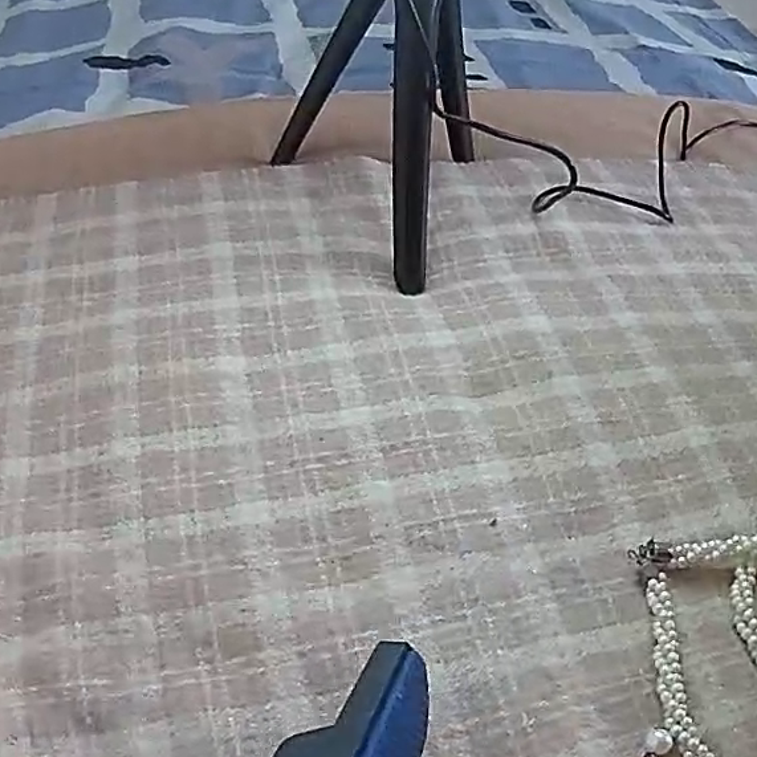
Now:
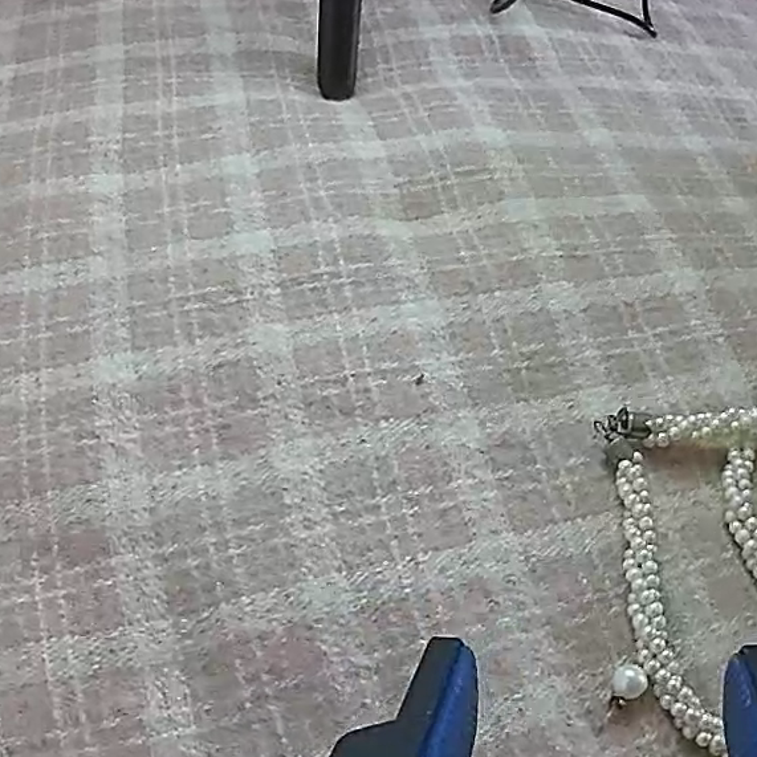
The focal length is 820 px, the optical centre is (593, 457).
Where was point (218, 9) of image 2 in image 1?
[304, 213]
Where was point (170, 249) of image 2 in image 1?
[291, 421]
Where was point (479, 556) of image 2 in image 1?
[543, 651]
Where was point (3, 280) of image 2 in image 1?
[155, 440]
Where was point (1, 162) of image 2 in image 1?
[141, 342]
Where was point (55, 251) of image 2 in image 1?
[196, 418]
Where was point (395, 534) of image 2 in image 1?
[479, 636]
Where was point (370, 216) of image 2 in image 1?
[447, 395]
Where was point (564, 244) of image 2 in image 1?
[601, 412]
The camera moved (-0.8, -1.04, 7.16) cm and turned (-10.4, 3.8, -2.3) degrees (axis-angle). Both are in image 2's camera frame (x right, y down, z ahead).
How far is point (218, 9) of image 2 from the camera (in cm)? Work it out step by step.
In image 1: (304, 213)
Lens distortion: too large to triangulate
Estimated depth ≈ 29.2 cm
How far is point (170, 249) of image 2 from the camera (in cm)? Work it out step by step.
In image 1: (291, 421)
Lens distortion: too large to triangulate
Estimated depth ≈ 22.5 cm
